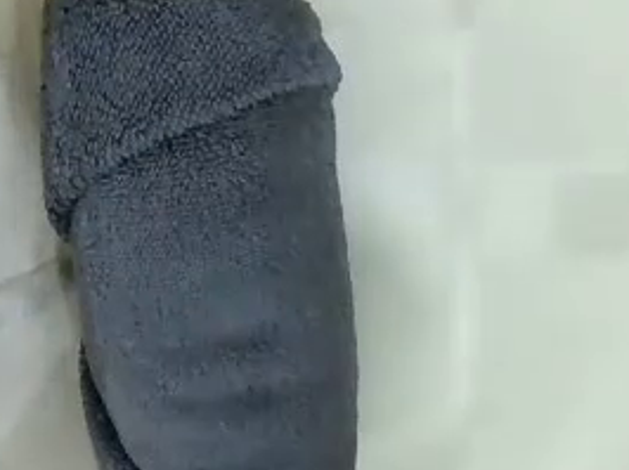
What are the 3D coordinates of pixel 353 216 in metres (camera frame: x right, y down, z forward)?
(0.013, -0.006, 0.272)

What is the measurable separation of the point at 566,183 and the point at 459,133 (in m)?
0.036

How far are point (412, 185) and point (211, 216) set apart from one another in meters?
0.081

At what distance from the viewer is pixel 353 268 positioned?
0.909ft

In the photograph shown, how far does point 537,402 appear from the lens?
0.279m

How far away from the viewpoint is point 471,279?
0.270 m

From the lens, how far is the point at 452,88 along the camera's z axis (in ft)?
0.829

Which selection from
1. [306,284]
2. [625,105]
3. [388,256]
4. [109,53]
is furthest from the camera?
[388,256]

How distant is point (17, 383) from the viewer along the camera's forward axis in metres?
0.257

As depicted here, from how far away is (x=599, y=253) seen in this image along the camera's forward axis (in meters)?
0.259

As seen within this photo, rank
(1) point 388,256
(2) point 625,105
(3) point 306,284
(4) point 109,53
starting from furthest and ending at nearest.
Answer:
(1) point 388,256
(2) point 625,105
(3) point 306,284
(4) point 109,53

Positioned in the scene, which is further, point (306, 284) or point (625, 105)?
point (625, 105)

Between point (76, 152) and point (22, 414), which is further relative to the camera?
point (22, 414)

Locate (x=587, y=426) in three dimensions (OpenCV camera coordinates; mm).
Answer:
(94, 63, 277)

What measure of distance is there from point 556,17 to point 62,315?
0.183 m

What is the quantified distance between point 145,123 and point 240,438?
0.087 metres

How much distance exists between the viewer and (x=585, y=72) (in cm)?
24.3

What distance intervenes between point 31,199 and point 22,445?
0.080 meters

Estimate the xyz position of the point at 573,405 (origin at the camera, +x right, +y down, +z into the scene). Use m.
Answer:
(0.088, 0.056, 0.276)

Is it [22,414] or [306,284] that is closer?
[306,284]

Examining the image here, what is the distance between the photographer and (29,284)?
0.849 feet

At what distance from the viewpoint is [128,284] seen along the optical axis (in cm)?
21.3
